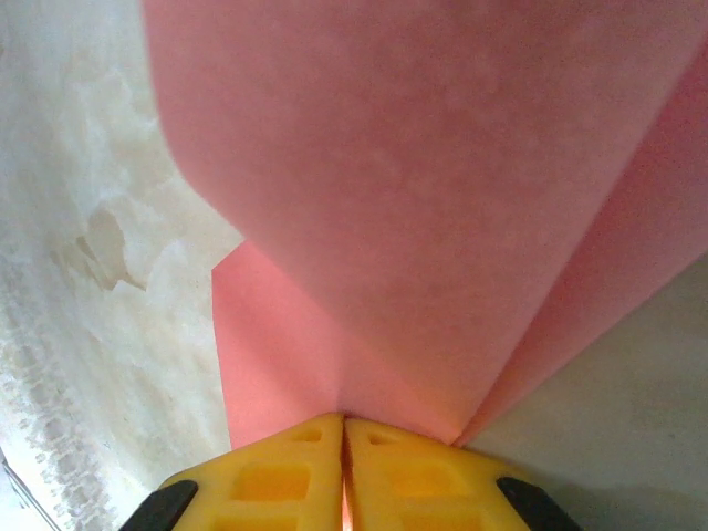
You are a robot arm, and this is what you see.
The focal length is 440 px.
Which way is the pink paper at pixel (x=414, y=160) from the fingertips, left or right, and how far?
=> Right 0.3 inches.
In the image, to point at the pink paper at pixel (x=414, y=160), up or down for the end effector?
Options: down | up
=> up
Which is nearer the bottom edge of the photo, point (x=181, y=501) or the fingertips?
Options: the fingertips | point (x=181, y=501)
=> point (x=181, y=501)
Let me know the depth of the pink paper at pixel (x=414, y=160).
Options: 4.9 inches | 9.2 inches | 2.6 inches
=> 2.6 inches
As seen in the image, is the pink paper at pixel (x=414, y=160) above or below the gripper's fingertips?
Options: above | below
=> above
